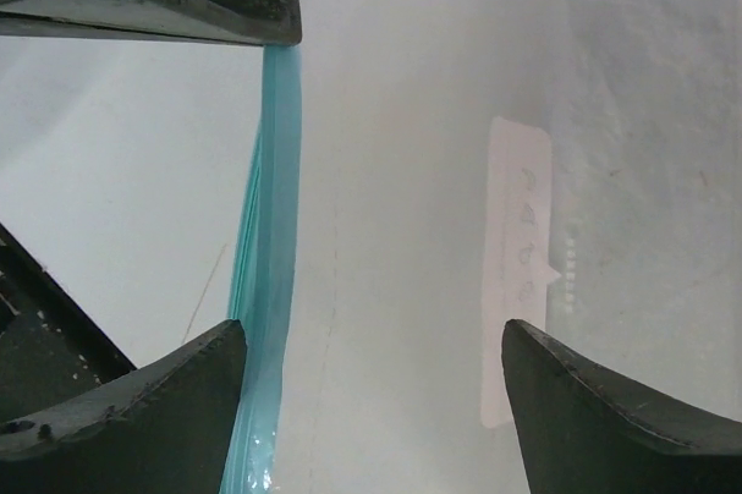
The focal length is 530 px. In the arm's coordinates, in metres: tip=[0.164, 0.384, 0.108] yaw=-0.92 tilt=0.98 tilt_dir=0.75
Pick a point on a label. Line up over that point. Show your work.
Label: at (520, 273)
Spot straight below the gripper: (402, 327)
Error right in the image ~ 0.053 m
Error up in the image ~ 0.024 m
Image right, in the arm's axes = (cos(yaw), sin(yaw)) = (cos(-0.92), sin(-0.92)) = (0.606, -0.796)
Image up, in the arm's axes = (-sin(yaw), cos(yaw)) = (0.796, 0.606)
Move = error right * image right + error up * image up = 0.053 * (0.606, -0.796) + 0.024 * (0.796, 0.606) = (0.051, -0.028) m
Goal = tip + move = (0.164, 0.384) + (0.051, -0.028) = (0.215, 0.356) m
Distance to move = sqrt(0.051**2 + (-0.028)**2) = 0.058 m
Lined up before the move (within 0.02 m)? 0.058 >= 0.02, so no
